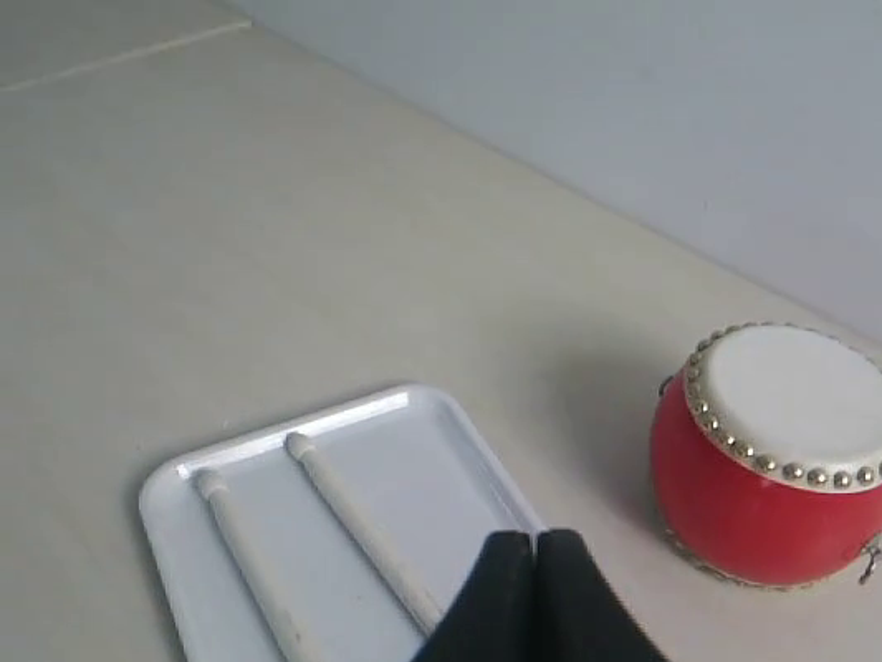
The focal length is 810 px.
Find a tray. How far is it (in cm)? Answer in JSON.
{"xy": [402, 446], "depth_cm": 50.6}
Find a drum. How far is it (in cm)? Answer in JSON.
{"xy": [785, 437], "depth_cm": 40.3}
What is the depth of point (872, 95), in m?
0.525
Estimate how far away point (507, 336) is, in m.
0.593
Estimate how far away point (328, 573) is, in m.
0.437
